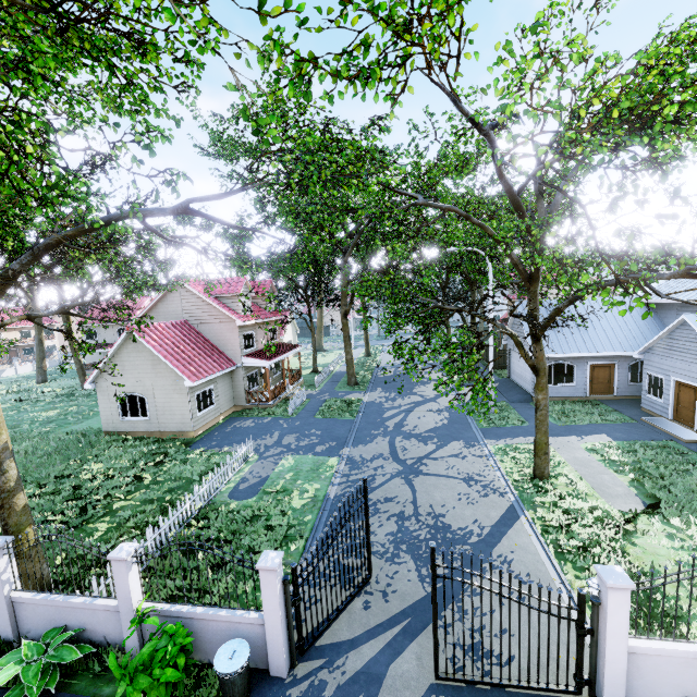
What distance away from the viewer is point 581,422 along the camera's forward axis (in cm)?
1891

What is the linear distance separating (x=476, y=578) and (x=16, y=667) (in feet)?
34.0

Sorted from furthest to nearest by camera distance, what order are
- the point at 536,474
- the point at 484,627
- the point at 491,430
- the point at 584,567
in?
the point at 491,430 > the point at 536,474 > the point at 584,567 > the point at 484,627

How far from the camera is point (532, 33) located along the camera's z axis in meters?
3.60

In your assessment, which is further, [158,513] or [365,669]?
[158,513]

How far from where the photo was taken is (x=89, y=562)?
34.6ft

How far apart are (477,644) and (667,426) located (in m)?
16.4

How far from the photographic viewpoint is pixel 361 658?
292 inches

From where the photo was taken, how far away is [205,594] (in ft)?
30.8

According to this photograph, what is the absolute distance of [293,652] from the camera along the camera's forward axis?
723cm

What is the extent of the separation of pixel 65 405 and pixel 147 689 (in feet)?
101

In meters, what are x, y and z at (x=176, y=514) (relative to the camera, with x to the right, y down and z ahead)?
(-5.72, 5.54, 11.62)

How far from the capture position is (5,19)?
8336mm

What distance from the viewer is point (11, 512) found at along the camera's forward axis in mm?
8945

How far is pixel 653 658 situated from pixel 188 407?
796 inches

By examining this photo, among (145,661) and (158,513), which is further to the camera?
(158,513)

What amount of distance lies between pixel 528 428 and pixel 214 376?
18.5 metres

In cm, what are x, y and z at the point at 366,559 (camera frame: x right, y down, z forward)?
(53, 618, 1023)

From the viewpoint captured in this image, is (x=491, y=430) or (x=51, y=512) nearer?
(x=51, y=512)

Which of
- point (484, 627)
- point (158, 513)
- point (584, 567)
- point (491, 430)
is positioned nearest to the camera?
point (484, 627)

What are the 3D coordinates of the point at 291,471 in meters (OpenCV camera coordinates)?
(-2.58, 5.53, 15.73)

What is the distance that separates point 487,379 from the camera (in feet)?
34.4

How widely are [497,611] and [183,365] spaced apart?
18.4 meters
